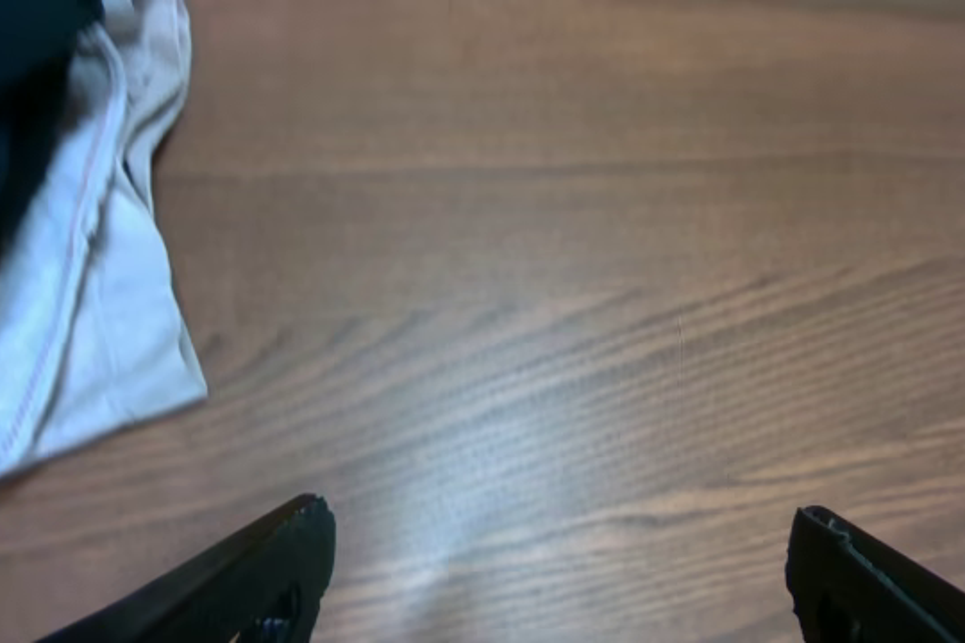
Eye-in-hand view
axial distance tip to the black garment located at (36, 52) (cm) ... 16
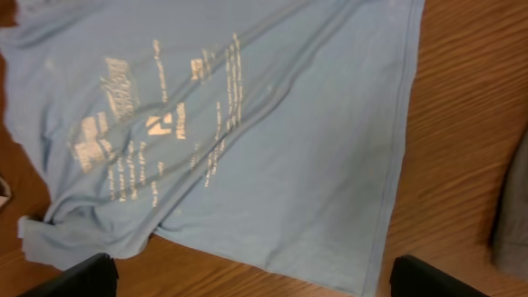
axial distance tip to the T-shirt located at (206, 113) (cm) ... 35
